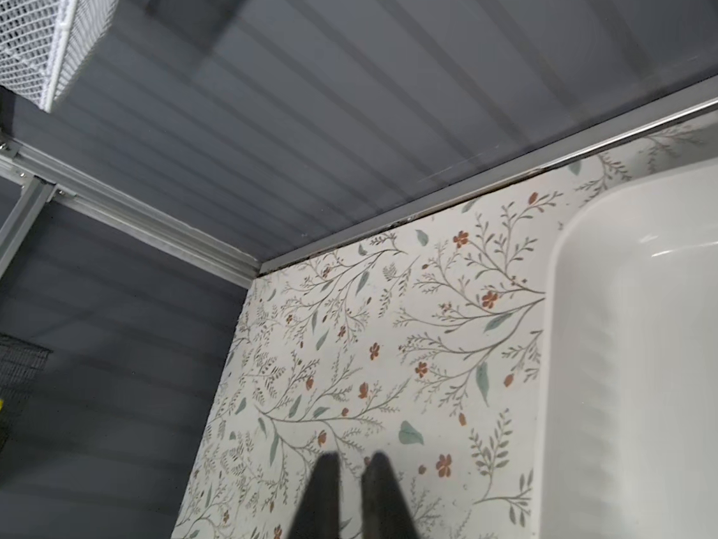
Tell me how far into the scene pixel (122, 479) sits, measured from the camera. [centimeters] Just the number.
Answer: 69.7
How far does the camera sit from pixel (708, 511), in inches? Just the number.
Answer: 9.0
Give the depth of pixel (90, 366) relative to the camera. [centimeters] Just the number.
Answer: 68.9
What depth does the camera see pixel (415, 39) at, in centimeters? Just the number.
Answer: 34.3
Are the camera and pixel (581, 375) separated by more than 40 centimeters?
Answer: no
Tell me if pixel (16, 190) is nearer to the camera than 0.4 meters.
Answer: no
